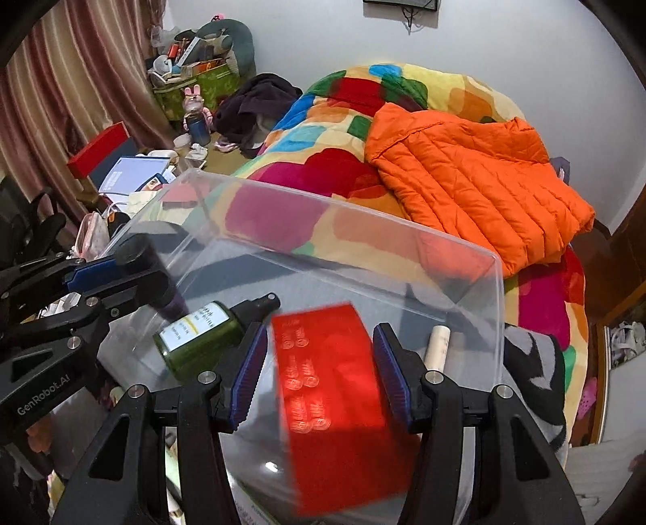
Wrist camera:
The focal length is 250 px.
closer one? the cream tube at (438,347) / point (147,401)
point (147,401)
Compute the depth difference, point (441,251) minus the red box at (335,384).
approximately 44 mm
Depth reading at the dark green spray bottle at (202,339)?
approximately 129 mm
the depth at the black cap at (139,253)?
approximately 110 mm
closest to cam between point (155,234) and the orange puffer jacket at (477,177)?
point (155,234)
